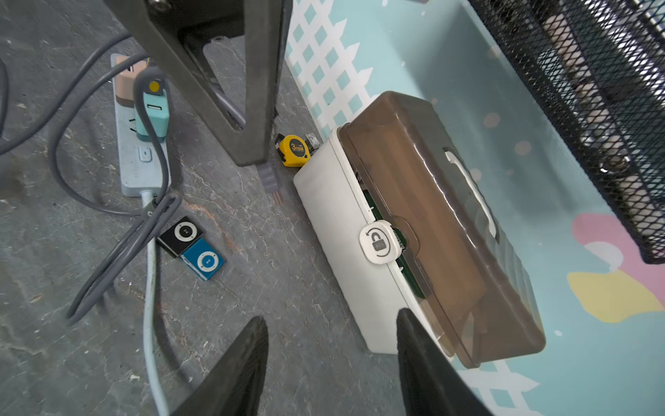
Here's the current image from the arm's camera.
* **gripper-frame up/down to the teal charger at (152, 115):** 54 millimeters up
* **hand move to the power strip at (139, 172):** 206 millimeters left, 1 millimeter up, 173 millimeters forward
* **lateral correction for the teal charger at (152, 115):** Left
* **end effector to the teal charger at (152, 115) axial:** 190 millimeters
